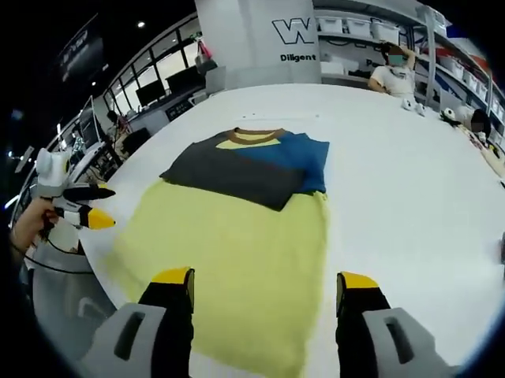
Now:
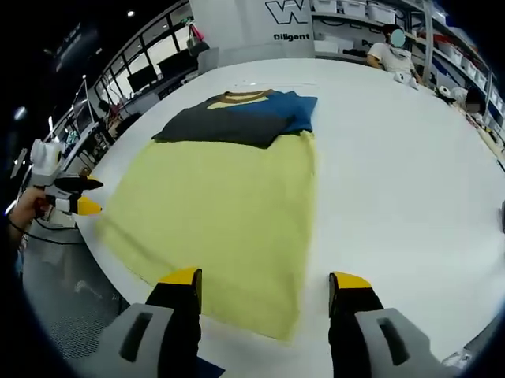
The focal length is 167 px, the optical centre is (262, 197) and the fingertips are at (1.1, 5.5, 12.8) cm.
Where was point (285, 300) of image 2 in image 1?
[291, 353]
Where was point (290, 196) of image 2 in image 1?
[303, 269]
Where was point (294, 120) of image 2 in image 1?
[307, 177]
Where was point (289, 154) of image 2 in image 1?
[302, 220]
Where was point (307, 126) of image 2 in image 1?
[320, 186]
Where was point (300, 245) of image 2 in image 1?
[310, 310]
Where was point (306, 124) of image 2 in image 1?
[319, 184]
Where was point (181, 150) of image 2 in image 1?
[190, 198]
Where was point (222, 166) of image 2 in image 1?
[235, 229]
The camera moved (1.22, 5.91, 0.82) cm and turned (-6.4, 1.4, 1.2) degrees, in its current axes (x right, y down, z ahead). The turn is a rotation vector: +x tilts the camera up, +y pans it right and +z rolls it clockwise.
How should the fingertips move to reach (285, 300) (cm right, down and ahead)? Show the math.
Match in image 1: (291, 353)
Lens distortion: too large to triangulate
Depth ≈ 11.1 cm
Right of the camera ≈ 1.8 cm
Down from the camera ≈ 8.0 cm
From the fingertips = (right, down, depth) - fingertips = (1.8, 8.0, 11.1) - (1.1, 5.5, 12.8) = (0.7, 2.5, -1.7) cm
Would closing now pinch that exact spot? no
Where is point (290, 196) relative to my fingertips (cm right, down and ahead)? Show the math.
Match in image 1: (303, 269)
Lens distortion: too large to triangulate
Depth ≈ 16.5 cm
Right of the camera = (x - centre x) × depth / focal length = (290 - 262) × 16.5 / 167 = 2.8 cm
Down from the camera = (y - centre y) × depth / focal length = (196 - 197) × 16.5 / 167 = -0.1 cm
From the fingertips = (right, down, depth) - fingertips = (2.8, -0.1, 16.5) - (1.1, 5.5, 12.8) = (1.7, -5.6, 3.7) cm
Would closing now pinch that exact spot? no
